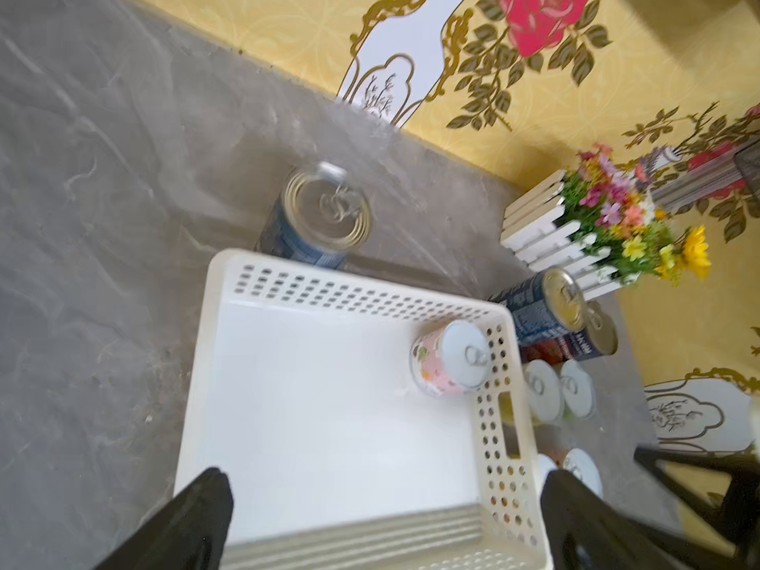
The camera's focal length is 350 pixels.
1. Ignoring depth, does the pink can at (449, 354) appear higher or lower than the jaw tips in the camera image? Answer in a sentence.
The pink can at (449, 354) is higher in the camera image.
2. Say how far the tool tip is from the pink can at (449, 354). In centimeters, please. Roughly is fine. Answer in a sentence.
It measures 30 cm.
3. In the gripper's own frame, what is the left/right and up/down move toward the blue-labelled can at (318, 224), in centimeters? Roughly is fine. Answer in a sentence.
Correction is 5 cm left and 0 cm up.
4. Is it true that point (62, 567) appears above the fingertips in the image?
No.
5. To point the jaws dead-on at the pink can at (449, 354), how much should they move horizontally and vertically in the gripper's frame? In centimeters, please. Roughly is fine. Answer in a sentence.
Shift 8 cm right and 15 cm down.
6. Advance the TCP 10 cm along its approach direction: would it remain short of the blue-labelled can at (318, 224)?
yes
